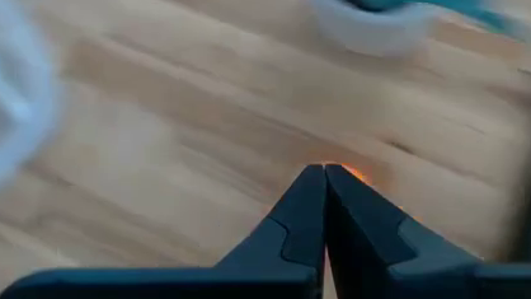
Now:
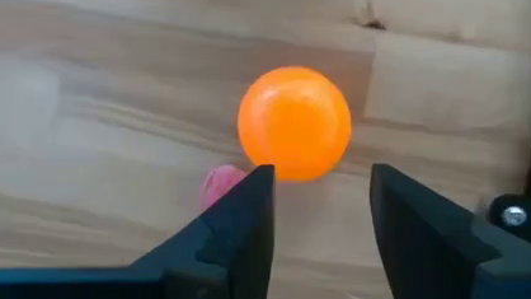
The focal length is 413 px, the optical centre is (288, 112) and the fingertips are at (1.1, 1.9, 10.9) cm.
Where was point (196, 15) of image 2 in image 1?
[279, 112]
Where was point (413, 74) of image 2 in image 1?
[421, 185]
